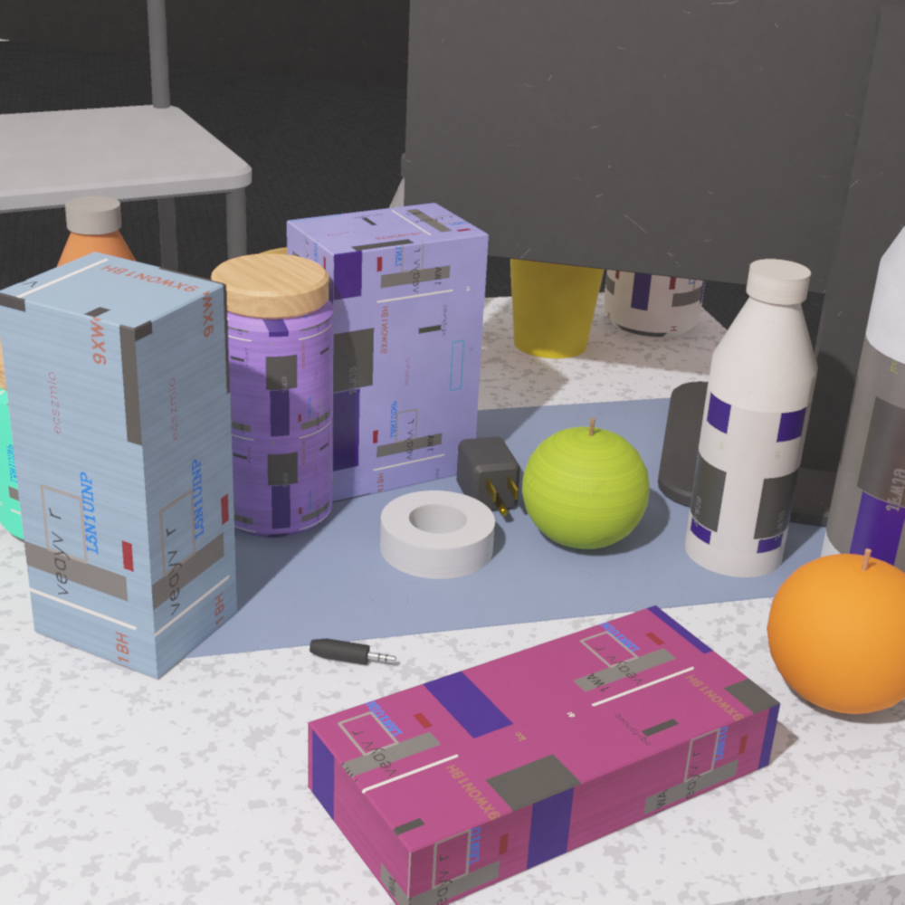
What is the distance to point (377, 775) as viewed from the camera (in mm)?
530

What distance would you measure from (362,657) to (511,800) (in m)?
0.146

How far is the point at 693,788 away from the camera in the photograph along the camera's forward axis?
1.889 ft

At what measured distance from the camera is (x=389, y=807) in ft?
1.686

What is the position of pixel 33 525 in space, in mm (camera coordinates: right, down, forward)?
(-194, 34, 629)

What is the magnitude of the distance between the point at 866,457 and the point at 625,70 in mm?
270

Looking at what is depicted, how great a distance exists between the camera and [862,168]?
2.447 feet

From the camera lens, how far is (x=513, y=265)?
975mm

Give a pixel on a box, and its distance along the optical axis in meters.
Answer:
[535, 754], 0.545 meters

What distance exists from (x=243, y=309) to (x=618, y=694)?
27.0 cm

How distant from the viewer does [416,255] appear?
74.2 centimetres

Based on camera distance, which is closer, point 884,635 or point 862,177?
point 884,635

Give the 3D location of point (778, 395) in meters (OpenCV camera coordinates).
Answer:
(0.165, -0.029, 0.686)

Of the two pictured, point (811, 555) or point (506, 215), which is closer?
point (811, 555)

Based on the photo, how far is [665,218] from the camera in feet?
2.650

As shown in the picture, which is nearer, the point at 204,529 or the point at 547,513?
the point at 204,529

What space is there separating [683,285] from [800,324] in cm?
33.6

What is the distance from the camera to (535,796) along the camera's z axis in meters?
0.523
